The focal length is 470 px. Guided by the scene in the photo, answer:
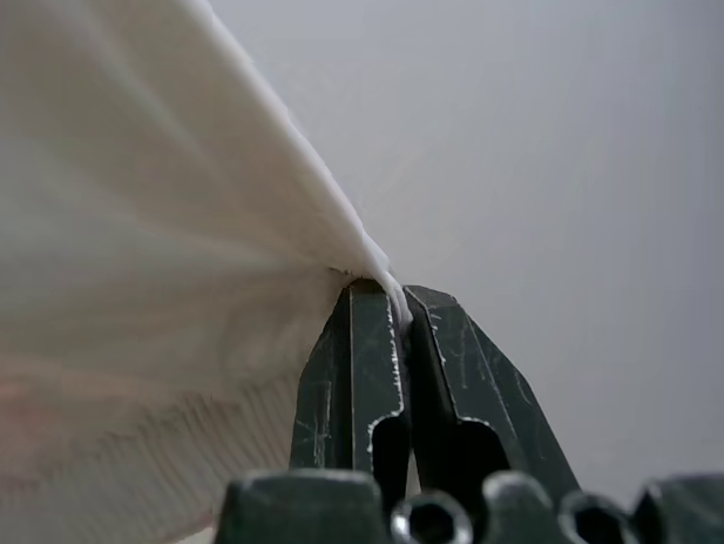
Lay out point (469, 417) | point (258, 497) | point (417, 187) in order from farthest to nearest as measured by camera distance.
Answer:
1. point (417, 187)
2. point (469, 417)
3. point (258, 497)

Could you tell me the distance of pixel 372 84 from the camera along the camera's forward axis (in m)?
0.443

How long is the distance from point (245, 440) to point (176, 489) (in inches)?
0.95

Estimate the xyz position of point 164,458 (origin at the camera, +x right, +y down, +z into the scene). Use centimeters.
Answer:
(-4.9, 4.7, 11.4)

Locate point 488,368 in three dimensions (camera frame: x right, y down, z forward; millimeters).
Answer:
(17, 13, 62)

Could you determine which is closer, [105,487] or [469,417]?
[469,417]

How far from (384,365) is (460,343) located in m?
0.011

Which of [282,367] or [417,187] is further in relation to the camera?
[417,187]

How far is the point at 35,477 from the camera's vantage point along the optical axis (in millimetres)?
123

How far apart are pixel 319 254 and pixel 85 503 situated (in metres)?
0.098

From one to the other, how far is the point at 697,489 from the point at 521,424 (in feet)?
0.068

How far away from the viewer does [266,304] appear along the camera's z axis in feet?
0.328

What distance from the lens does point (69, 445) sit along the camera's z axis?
0.121m

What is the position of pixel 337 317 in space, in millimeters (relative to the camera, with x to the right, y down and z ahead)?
(-4, 7, 74)

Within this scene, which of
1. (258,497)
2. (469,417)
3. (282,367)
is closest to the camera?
(258,497)

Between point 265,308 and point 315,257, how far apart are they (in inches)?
0.85

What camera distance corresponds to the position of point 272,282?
0.098 metres

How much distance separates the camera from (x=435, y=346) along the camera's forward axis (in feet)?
0.225

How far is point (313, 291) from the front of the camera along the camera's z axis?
0.092 meters

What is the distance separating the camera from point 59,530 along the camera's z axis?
119 mm

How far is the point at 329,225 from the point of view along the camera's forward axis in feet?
0.262

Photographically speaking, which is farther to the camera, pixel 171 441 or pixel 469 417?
pixel 171 441
